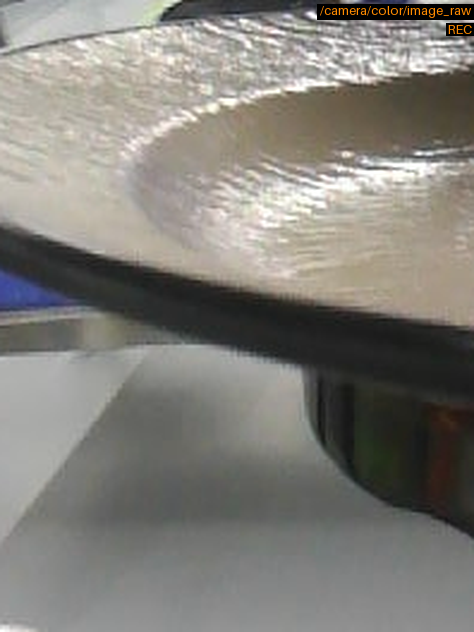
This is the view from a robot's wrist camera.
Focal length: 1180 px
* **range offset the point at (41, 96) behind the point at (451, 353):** 120mm
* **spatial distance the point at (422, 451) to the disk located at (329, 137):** 94mm
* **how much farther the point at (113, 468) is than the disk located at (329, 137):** 1974mm
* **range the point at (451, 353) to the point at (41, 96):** 136mm
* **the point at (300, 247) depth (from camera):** 183mm
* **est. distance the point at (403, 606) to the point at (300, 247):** 1400mm
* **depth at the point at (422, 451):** 142mm
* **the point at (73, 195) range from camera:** 164mm
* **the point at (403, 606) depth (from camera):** 1511mm
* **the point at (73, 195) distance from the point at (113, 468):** 2064mm
